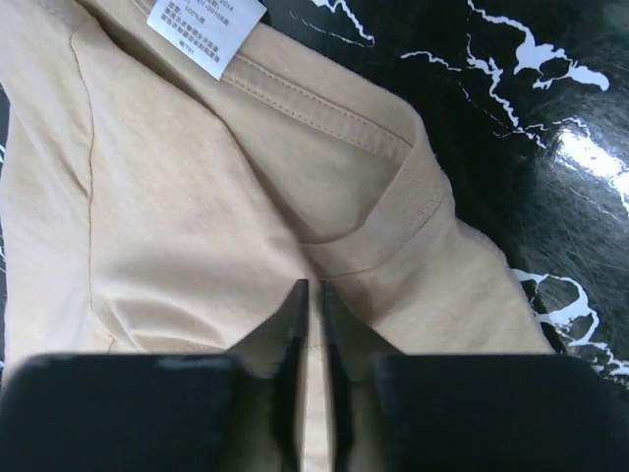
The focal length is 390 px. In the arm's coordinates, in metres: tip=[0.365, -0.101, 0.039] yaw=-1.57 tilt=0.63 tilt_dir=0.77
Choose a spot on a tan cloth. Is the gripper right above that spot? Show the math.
Tan cloth: at (171, 196)
Where the gripper would land: (316, 287)
Offset right in the image ≈ -0.086 m
Offset up in the image ≈ 0.021 m
Image right, in the arm's axes = (cos(yaw), sin(yaw)) = (cos(-1.57), sin(-1.57)) = (0.001, -1.000)
Image up, in the arm's axes = (-sin(yaw), cos(yaw)) = (1.000, 0.001)
Move = offset right × image right + offset up × image up = -0.086 × (0.001, -1.000) + 0.021 × (1.000, 0.001) = (0.021, 0.086) m
Goal = tip + move = (0.365, -0.101) + (0.021, 0.086) = (0.386, -0.015) m
Distance to move = √(0.021² + 0.086²) = 0.089 m
Lined up (within 0.02 m)? 0.089 ≥ 0.02, so no
